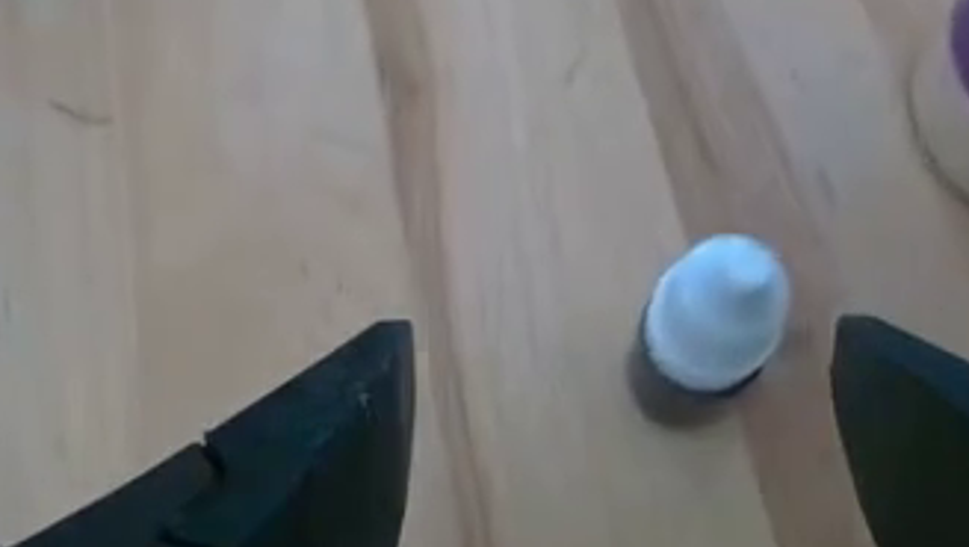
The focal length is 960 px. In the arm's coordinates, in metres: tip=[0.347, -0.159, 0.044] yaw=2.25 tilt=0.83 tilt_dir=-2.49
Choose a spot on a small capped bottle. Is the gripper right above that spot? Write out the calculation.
Small capped bottle: at (716, 320)
Spot straight below the gripper: (587, 441)
Offset right in the picture ≈ 0.013 m
Offset up in the picture ≈ 0.005 m
Picture right, in the arm's axes = (cos(yaw), sin(yaw)) = (cos(2.25), sin(2.25)) = (-0.628, 0.778)
Picture up, in the arm's axes = (-sin(yaw), cos(yaw)) = (-0.778, -0.628)
Move = offset right × picture right + offset up × picture up = 0.013 × (-0.628, 0.778) + 0.005 × (-0.778, -0.628) = (-0.012, 0.007) m
Target = tip + move = (0.347, -0.159) + (-0.012, 0.007) = (0.335, -0.152) m
Distance to move = √((-0.012)² + 0.007²) = 0.014 m
Lined up (within 0.02 m)? 0.014 < 0.02, so yes
